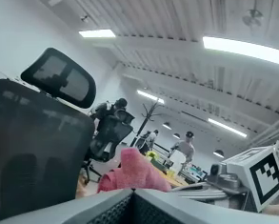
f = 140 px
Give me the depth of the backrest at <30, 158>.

Roughly 43 cm.

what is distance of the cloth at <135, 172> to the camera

16 cm, roughly.

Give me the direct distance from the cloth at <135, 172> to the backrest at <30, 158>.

Roughly 49 cm in a straight line.

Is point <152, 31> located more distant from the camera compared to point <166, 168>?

yes

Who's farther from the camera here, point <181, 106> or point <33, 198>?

Point <181, 106> is farther.

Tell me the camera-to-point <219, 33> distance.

That's 198 cm.

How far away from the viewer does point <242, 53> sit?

Roughly 138 cm.

